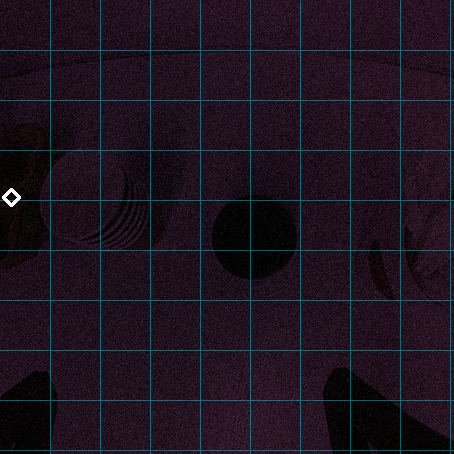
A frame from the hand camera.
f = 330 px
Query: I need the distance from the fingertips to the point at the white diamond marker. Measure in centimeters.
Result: 41.5
